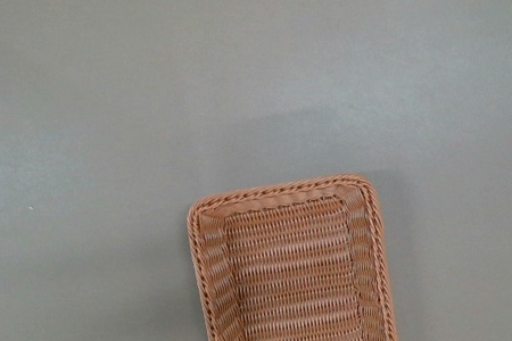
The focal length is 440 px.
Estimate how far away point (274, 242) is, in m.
0.618
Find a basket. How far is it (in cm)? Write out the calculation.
Pixel: (290, 264)
Edges: (206, 324), (389, 293)
Size in the image = sqrt((389 - 206)^2 + (324 - 293)^2) = 186 px
Physical size ≈ 24.1 cm
Distance = focal length * physical size / size in the image = 440 * 24.1 / 186 = 57.0 cm
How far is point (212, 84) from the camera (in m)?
0.599
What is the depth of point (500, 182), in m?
0.612
